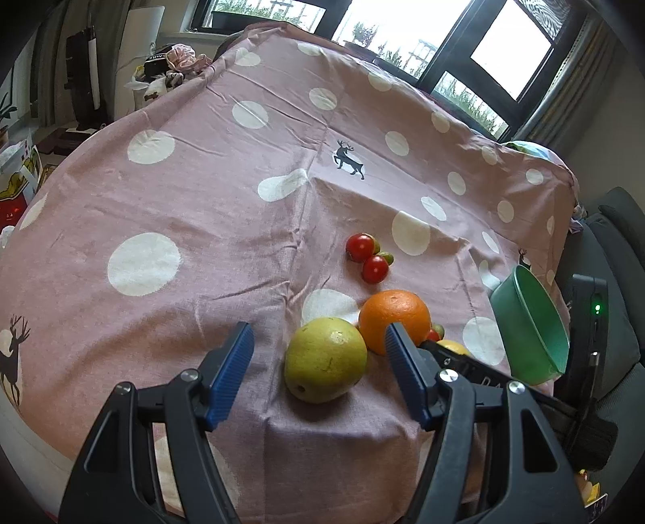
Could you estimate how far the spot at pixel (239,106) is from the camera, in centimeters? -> I'd say 34.4 cm.
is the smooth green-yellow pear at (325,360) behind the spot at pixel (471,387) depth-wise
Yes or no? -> Yes
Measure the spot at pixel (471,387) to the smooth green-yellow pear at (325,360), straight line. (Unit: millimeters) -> I get 86 mm.
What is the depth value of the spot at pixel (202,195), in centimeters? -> The spot at pixel (202,195) sits about 24.4 cm away.
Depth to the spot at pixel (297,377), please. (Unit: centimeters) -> It's about 13.4 cm away.
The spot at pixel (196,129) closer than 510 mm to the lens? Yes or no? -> Yes
